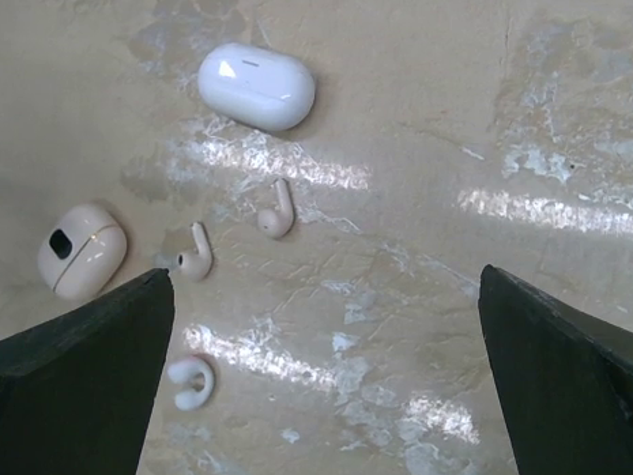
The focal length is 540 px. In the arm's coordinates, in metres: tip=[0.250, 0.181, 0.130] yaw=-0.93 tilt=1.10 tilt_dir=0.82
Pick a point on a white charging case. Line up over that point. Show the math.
White charging case: pixel (262, 87)
Spot straight below the gripper: (409, 296)
Gap right in the picture ≈ -0.065 m
Gap up in the picture ≈ 0.103 m
Picture right, in the arm's axes = (cos(yaw), sin(yaw)) = (cos(-0.93), sin(-0.93)) = (0.598, -0.802)
Picture up, in the arm's axes = (-sin(yaw), cos(yaw)) = (0.802, 0.598)
Move = gap right · picture right + gap up · picture up = -0.065 · (0.598, -0.802) + 0.103 · (0.802, 0.598) = (0.044, 0.114) m
Target = tip + move = (0.250, 0.181) + (0.044, 0.114) = (0.294, 0.295) m
Distance to move = √(0.044² + 0.114²) = 0.122 m
Lined up to begin with (within 0.02 m)? 0.122 ≥ 0.02, so no
